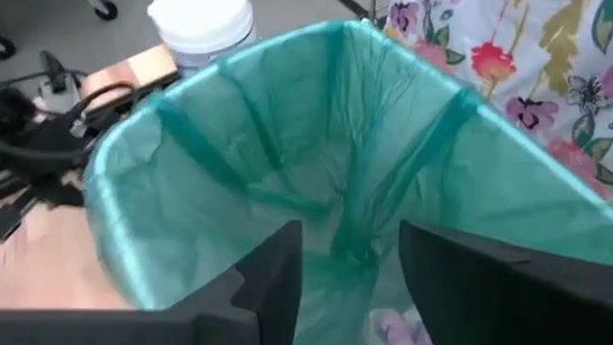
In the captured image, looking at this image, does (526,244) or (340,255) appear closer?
(526,244)

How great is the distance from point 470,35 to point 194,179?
3.943ft

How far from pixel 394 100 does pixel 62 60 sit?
2.27 meters

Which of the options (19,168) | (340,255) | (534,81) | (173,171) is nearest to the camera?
(173,171)

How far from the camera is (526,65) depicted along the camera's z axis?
1043 mm

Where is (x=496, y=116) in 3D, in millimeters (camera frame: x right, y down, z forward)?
(96, -28, 182)

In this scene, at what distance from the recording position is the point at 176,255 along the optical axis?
199mm

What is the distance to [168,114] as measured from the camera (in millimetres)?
213

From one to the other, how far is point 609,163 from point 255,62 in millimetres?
1114

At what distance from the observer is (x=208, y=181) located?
0.838 ft

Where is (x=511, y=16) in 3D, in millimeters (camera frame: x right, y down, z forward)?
(584, -446, 1015)

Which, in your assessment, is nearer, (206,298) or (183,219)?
(206,298)

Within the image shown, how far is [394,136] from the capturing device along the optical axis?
23.8 cm

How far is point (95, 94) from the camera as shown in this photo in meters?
0.62

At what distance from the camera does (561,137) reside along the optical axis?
1052 mm

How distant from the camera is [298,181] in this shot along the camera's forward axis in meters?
0.31

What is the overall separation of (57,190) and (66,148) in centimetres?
4.8
